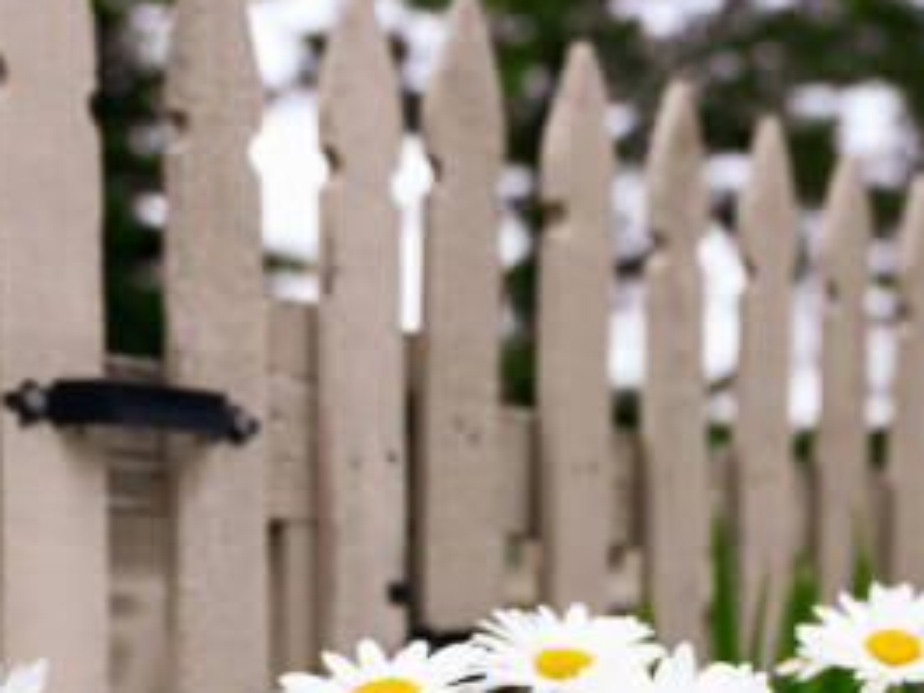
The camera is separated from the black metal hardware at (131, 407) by 1.43 metres.
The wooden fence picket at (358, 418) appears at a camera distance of 1.61 metres.
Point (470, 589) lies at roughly 1.71 metres from the camera.
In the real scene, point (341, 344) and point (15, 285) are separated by 0.25 metres, point to point.
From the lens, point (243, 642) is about 1.53 metres away.
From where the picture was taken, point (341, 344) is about 1.59 metres away.
